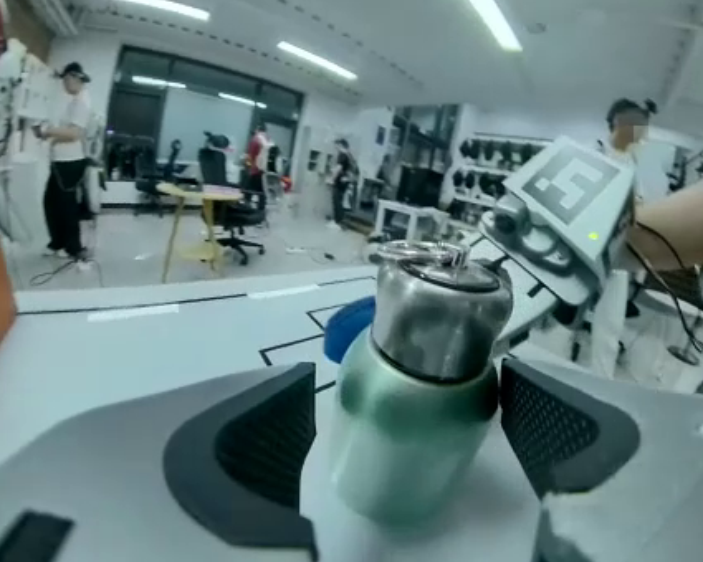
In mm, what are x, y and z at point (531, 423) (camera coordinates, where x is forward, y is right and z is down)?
(65, 55, 50)

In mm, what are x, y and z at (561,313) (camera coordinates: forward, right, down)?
(142, 149, 30)

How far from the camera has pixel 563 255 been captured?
123 millimetres

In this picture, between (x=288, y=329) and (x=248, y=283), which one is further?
(x=248, y=283)

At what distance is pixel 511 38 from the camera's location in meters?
1.21

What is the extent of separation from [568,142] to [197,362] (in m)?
0.35

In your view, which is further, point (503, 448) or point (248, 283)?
point (248, 283)

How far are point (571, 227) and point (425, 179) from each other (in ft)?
9.55

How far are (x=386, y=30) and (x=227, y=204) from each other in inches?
109.60

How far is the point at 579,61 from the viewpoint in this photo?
4.326ft

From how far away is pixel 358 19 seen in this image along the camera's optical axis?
2.05 meters

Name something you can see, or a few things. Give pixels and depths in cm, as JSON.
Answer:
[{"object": "cloth", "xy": [348, 328], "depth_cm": 16.9}]

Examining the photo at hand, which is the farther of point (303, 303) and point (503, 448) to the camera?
point (303, 303)

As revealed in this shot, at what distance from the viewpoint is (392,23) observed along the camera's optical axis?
199.5 cm

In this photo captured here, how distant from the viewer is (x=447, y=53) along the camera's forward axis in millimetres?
2267

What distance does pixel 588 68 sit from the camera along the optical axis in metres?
1.34

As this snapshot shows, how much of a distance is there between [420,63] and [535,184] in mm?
4083

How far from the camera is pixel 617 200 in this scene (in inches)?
3.35
